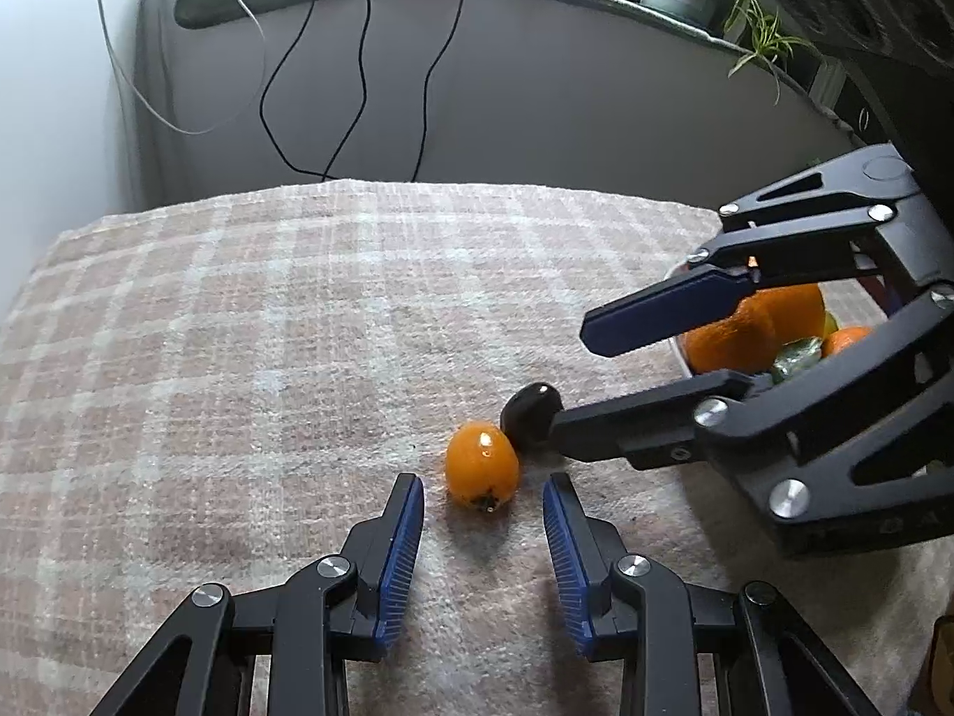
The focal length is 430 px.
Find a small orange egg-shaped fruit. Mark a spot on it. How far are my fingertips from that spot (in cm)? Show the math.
Where the fingertips would meet: at (483, 487), depth ~ 13.1 cm
Small orange egg-shaped fruit: at (482, 464), depth ~ 12.5 cm
Forward = object depth - fingertip depth = 12.5 - 13.1 = -0.6 cm
Right of the fingertips ~ 0.0 cm
Down from the fingertips ~ -0.9 cm
Straight-line distance = sqrt(forward**2 + right**2 + down**2) = sqrt((-0.6)**2 + 0.0**2 + (-0.9)**2) = 1.1 cm
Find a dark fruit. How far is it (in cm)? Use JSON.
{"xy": [528, 413], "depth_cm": 14.6}
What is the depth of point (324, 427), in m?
0.148
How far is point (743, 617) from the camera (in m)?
0.058
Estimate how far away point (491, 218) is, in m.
0.262
